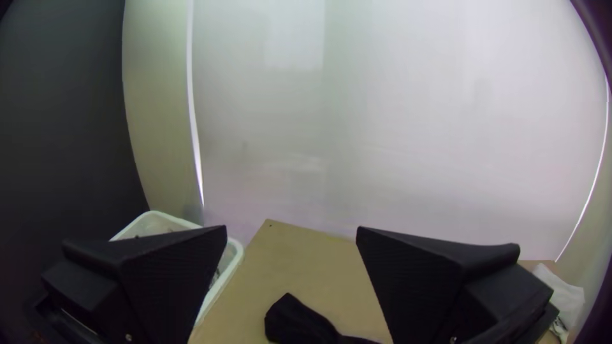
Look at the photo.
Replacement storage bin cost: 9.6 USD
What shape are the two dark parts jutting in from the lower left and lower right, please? Angular, wedge-like
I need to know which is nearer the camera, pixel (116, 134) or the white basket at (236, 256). the white basket at (236, 256)
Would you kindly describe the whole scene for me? Two black gripper fingers reach over a tan surface, with a dark, fabric-like item lying between them. A white basket sits on the left and a whitish crumpled item is at the far right. A pale, translucent panel fills most of the background, with a dark area along the left side.
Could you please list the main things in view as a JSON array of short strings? ["two black gripper fingers", "white basket", "black fabric-like item", "tan surface", "pale translucent panel", "whitish crumpled item"]
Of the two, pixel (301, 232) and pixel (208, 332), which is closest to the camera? pixel (208, 332)
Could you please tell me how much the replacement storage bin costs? The replacement storage bin costs 9.6 USD.
